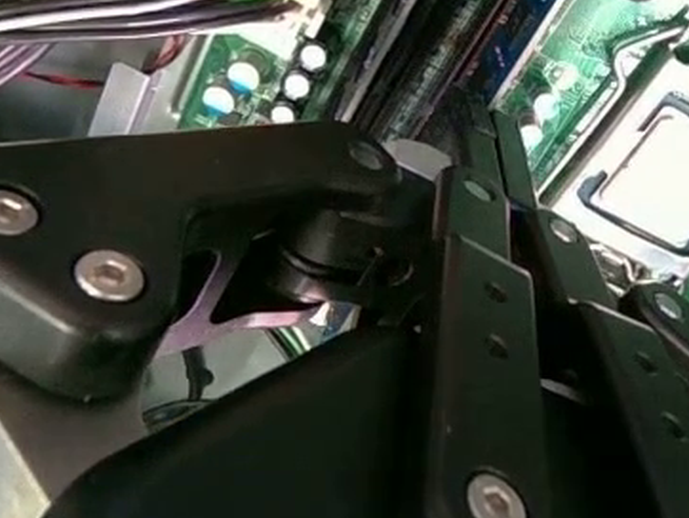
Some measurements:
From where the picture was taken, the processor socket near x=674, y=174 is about 7.2 inches away.
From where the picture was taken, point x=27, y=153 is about 3.4 inches away.
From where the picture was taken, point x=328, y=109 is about 7.1 inches away.
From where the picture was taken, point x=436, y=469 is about 2.7 inches away.
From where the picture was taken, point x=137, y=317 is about 3.0 inches away.
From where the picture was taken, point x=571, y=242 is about 5.1 inches away.
